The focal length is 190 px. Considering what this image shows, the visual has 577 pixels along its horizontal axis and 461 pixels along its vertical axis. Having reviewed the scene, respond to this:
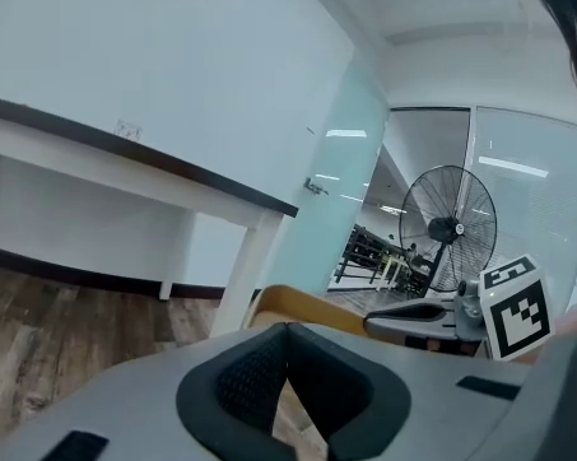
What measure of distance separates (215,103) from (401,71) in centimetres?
265.9

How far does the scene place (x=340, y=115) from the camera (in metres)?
1.59

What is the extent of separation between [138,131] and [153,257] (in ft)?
2.51

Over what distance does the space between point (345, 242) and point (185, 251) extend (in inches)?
65.84

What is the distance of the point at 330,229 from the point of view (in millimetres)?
1939

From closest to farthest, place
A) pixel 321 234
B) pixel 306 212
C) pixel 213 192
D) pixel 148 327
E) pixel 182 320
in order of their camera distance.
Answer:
pixel 213 192 → pixel 148 327 → pixel 182 320 → pixel 306 212 → pixel 321 234

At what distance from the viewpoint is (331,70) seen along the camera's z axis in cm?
139.0

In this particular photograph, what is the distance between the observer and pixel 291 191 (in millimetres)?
1507

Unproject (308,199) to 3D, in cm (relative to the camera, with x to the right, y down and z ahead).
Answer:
(17.5, -26.9, 163.6)

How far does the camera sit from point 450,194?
117.5 centimetres

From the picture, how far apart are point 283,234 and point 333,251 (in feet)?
2.50

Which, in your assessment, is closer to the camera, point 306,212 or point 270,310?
point 270,310

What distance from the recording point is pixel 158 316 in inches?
35.78

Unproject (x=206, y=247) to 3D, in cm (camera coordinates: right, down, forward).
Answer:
(-54.2, 11.5, 122.2)

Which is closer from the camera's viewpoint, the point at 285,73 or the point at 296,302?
the point at 296,302

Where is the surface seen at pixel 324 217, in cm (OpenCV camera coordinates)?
(34.1, -12.8, 182.2)

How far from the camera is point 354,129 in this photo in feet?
5.76

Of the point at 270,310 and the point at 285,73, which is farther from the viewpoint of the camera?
the point at 285,73

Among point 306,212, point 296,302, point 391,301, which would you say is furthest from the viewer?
point 391,301

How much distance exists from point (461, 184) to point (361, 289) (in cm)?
258.7

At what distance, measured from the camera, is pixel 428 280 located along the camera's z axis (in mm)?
1207

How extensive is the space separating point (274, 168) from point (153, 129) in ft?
2.68

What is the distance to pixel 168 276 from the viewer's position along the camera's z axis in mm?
1080
